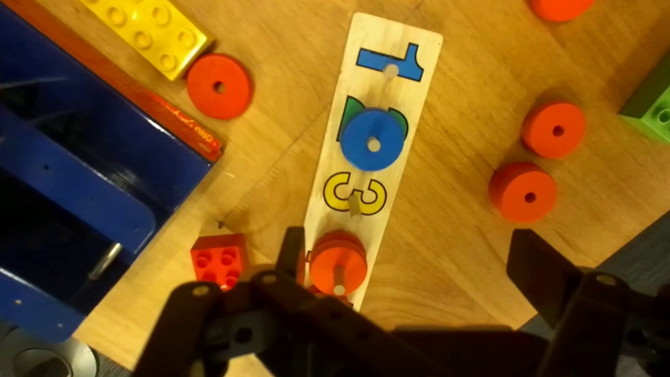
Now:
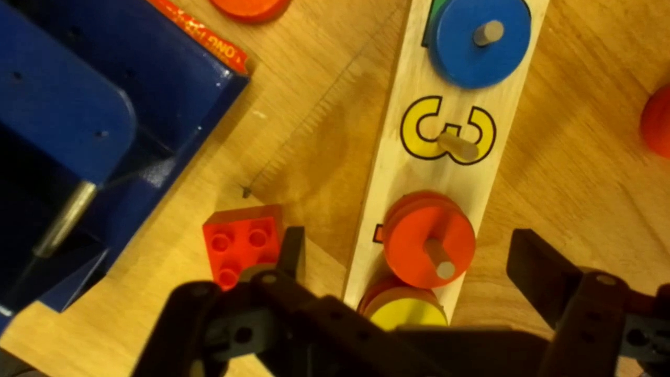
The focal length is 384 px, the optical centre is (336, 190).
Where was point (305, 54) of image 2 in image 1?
[261, 137]
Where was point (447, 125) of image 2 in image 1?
[354, 190]
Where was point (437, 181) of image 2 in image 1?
[348, 224]
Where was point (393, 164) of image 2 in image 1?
[318, 213]
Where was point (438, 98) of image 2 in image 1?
[348, 173]
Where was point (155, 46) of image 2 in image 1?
[160, 147]
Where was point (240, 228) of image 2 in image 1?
[215, 253]
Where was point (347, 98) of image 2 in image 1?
[290, 166]
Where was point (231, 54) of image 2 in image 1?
[209, 139]
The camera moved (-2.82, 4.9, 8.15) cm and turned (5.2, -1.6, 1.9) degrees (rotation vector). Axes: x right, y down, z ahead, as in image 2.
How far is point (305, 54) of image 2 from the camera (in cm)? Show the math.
Same point in image 1: (261, 137)
Lens distortion: small
Without the rotation = (261, 137) rotated by (-5.2, 1.6, -1.9) degrees = (272, 175)
Parallax in y = 175 - 54 = 121 px
Pixels from centre = 175 - 190 = -15 px
Depth = (focal length * move down - pixels from centre * move ahead) / parallax = (384 * 4.9 - (-15) * 8.15) / 121 = (1881.6 - (-122.25)) / 121 = 2003.85 / 121 = 16.6 cm
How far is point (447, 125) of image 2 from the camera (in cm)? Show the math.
Same point in image 1: (354, 190)
Lens distortion: small
Without the rotation = (354, 190) rotated by (-5.2, 1.6, -1.9) degrees = (365, 224)
Parallax in y = 224 - 125 = 99 px
Pixels from centre = 224 - 190 = 34 px
Depth = (focal length * move down - pixels from centre * move ahead) / parallax = (384 * 4.9 - 34 * 8.15) / 99 = (1881.6 - 277.1) / 99 = 1604.5 / 99 = 16.2 cm
